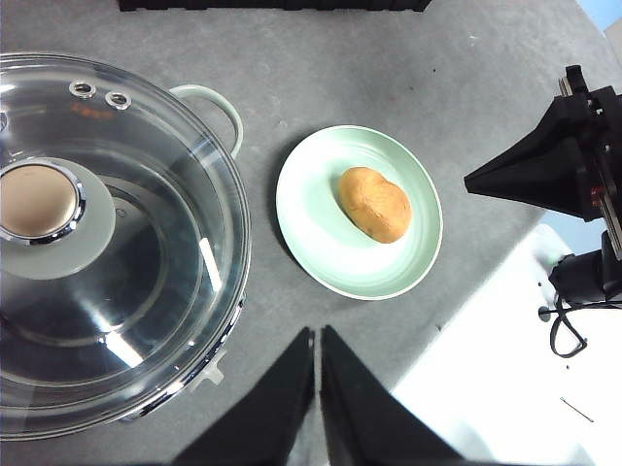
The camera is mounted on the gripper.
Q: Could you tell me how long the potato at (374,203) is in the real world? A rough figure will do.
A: 92 millimetres.
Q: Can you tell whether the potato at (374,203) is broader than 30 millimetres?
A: Yes.
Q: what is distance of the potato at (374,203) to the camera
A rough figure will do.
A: 478 millimetres.
